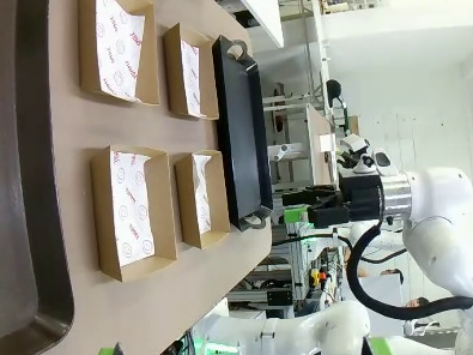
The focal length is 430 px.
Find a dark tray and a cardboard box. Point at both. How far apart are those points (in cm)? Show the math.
Dark tray: at (241, 126), depth ≈ 94.0 cm
Cardboard box: at (156, 167), depth ≈ 54.5 cm
Difference in the image plane ≈ 16.0 cm
Depth difference = 94.0 - 54.5 = 39.5 cm
Straight-line distance = √(difference in the image plane² + depth difference²) = √(16.0² + 39.5²) = 42.6 cm
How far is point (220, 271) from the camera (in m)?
0.780
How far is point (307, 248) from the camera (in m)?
2.576
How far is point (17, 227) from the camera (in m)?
0.324
